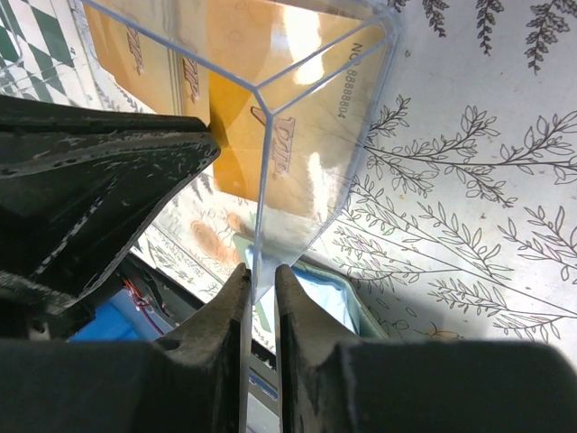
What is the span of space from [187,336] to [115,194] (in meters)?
0.078

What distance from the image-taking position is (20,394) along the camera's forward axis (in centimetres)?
2.9

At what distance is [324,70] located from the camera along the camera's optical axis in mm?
129

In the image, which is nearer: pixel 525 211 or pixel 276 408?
pixel 525 211

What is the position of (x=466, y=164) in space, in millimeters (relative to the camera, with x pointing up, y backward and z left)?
(17, -130, -58)

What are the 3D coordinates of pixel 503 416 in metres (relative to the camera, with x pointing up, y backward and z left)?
(-0.015, -0.030, -0.016)

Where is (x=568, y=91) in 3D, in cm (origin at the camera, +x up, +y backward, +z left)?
(3.1, -10.1, -7.0)

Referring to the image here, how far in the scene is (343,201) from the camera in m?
0.177

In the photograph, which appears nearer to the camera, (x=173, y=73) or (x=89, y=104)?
(x=173, y=73)

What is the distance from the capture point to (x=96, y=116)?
12.7cm

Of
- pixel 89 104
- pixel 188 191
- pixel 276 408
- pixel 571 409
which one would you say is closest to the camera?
pixel 571 409

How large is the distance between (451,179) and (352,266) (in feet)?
0.258

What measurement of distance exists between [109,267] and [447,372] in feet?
0.446

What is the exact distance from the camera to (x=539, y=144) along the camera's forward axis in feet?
0.369

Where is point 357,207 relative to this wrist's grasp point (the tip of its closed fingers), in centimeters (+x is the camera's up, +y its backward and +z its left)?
(2.4, -2.5, -4.0)

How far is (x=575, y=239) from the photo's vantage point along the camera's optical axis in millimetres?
121

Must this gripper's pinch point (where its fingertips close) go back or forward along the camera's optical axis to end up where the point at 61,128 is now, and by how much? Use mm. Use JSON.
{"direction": "back", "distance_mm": 31}

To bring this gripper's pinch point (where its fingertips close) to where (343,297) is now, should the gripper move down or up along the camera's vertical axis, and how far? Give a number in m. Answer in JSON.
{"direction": "down", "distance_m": 0.023}

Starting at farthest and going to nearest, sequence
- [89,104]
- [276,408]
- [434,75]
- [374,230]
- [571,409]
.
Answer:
1. [276,408]
2. [89,104]
3. [374,230]
4. [434,75]
5. [571,409]

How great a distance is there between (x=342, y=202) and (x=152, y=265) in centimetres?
33.6

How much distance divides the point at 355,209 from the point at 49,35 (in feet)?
0.847

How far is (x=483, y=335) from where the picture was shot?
0.169 meters

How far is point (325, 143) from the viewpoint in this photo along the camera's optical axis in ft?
0.482

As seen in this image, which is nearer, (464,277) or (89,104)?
(464,277)

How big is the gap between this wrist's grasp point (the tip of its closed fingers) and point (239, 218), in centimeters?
10.4

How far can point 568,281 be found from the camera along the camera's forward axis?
5.16 inches

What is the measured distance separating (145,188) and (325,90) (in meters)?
0.073
